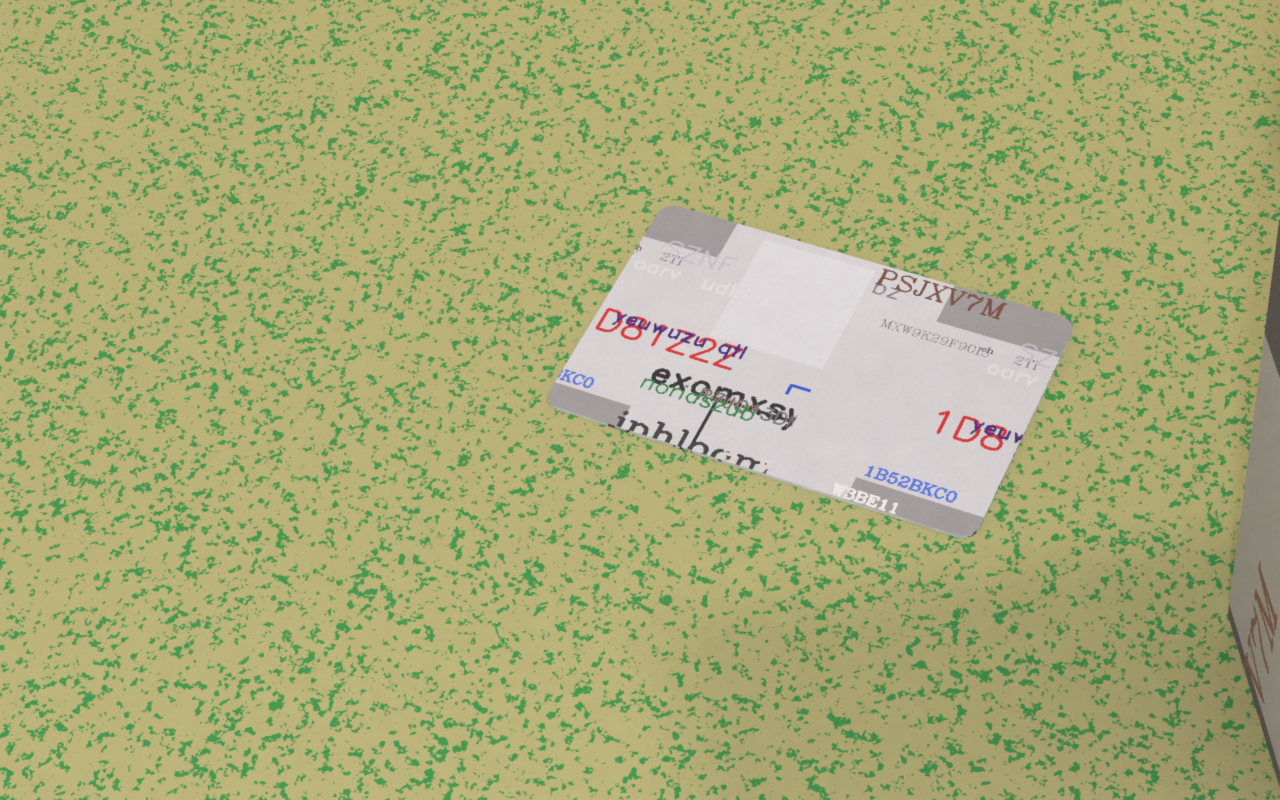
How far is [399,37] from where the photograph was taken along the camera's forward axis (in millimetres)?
573

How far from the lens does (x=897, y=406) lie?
0.50m

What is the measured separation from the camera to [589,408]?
1.657 feet

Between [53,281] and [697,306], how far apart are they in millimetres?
130

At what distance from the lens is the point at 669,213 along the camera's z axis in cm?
53.3

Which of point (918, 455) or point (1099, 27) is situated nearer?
point (918, 455)

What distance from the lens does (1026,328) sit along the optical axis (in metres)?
0.51

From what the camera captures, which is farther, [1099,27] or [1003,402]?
[1099,27]

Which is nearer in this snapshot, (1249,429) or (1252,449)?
(1252,449)

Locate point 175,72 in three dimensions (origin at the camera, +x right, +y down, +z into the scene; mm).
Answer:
(-99, -70, 573)

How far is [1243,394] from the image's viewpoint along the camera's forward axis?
0.49m

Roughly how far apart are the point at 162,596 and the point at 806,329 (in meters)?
0.13

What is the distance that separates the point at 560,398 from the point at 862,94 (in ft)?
0.32

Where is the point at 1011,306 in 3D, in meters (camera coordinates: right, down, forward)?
(0.070, -0.018, 0.510)

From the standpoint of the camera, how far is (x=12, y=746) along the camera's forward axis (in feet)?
1.55

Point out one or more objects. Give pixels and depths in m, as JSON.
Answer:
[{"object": "card", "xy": [815, 369], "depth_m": 0.506}]

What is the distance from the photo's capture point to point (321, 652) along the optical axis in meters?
0.48

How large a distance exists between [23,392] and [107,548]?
0.144 feet
